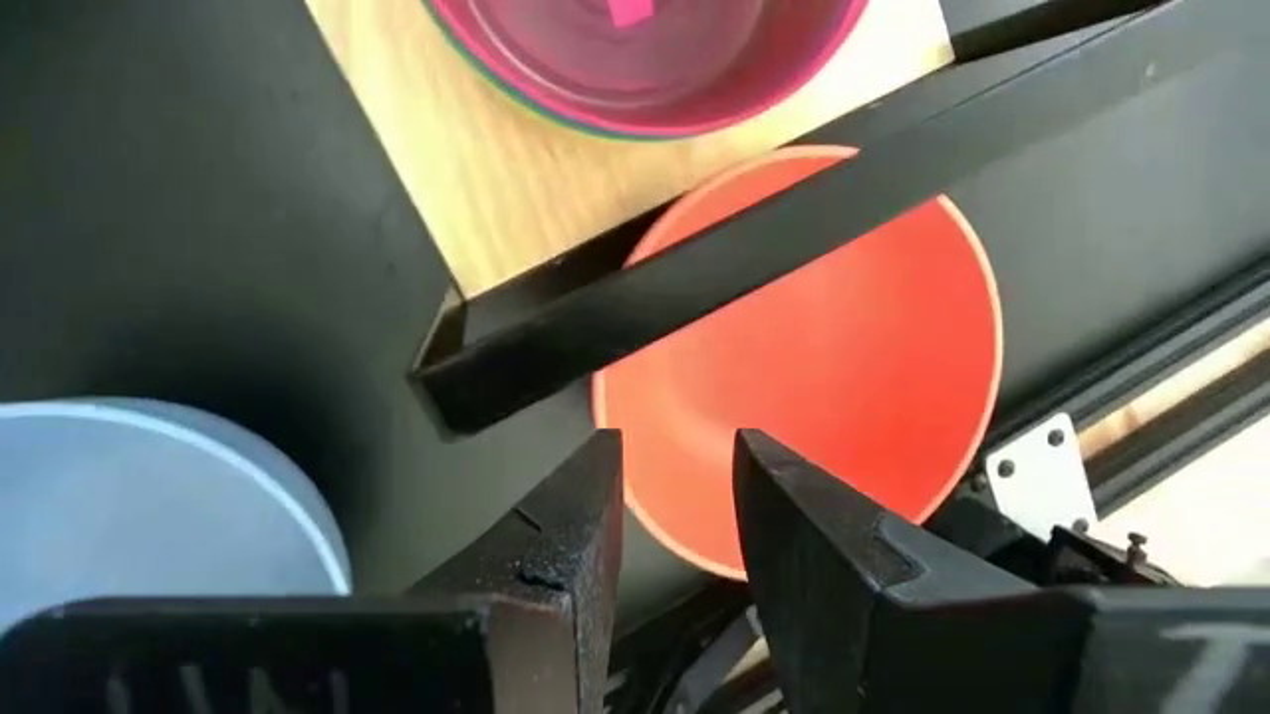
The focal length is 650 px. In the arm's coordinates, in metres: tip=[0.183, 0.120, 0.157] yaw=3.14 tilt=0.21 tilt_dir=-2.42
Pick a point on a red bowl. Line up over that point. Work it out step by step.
Red bowl: at (844, 359)
Going straight down, the gripper lands at: (591, 312)
Gap right in the image: about 0.113 m
Gap up in the image: about -0.024 m
Image right, in the arm's axes = (cos(yaw), sin(yaw)) = (cos(3.14), sin(3.14)) = (-1.000, 0.002)
Image up, in the arm's axes = (-sin(yaw), cos(yaw)) = (-0.002, -1.000)
Move = gap right * image right + gap up * image up = 0.113 * (-1.000, 0.002) + (-0.024) * (-0.002, -1.000) = (-0.113, 0.024) m
Goal = tip + move = (0.183, 0.120) + (-0.113, 0.024) = (0.070, 0.144) m
Distance to move = sqrt((-0.113)^2 + 0.024^2) = 0.116 m
Lined up before the move (within 0.02 m)? 0.116 >= 0.02, so no
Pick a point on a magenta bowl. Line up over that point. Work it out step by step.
Magenta bowl: at (637, 68)
Going straight down, the gripper lands at: (591, 312)
Gap right in the image: about 0.018 m
Gap up in the image: about 0.093 m
Image right, in the arm's axes = (cos(yaw), sin(yaw)) = (cos(3.14), sin(3.14)) = (-1.000, 0.002)
Image up, in the arm's axes = (-sin(yaw), cos(yaw)) = (-0.002, -1.000)
Move = gap right * image right + gap up * image up = 0.018 * (-1.000, 0.002) + 0.093 * (-0.002, -1.000) = (-0.018, -0.093) m
Goal = tip + move = (0.183, 0.120) + (-0.018, -0.093) = (0.165, 0.027) m
Distance to move = sqrt((-0.018)^2 + (-0.093)^2) = 0.095 m
Lined up before the move (within 0.02 m)? 0.095 >= 0.02, so no
